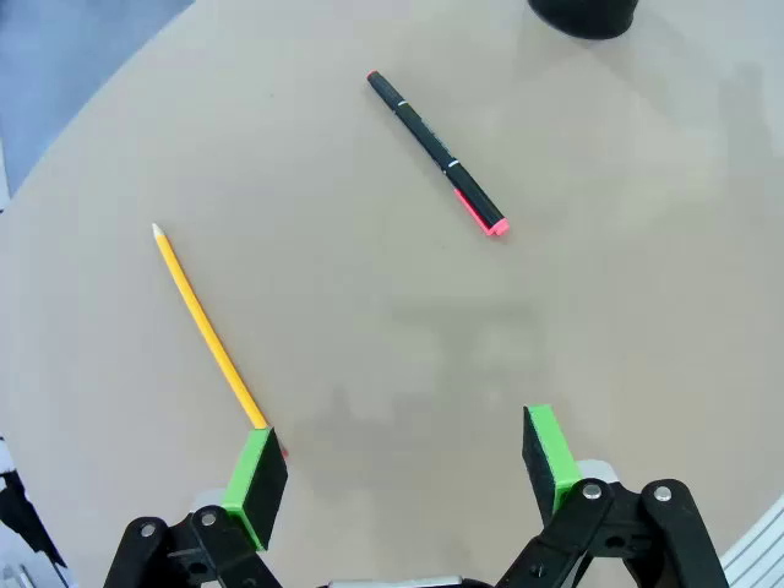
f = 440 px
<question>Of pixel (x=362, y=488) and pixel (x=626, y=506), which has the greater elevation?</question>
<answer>pixel (x=626, y=506)</answer>
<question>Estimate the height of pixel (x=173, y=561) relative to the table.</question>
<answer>16.4 cm</answer>
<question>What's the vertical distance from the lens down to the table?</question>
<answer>25.0 cm</answer>
